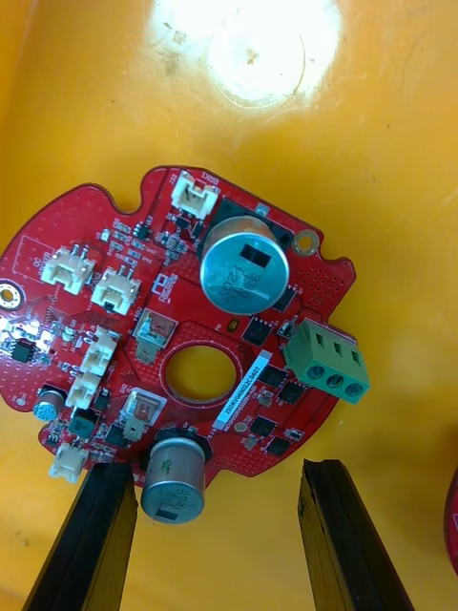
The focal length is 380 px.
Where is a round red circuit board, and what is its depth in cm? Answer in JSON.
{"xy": [182, 325], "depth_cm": 9.1}
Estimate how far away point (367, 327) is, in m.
0.094
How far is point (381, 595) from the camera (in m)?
0.065
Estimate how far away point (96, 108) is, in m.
0.085
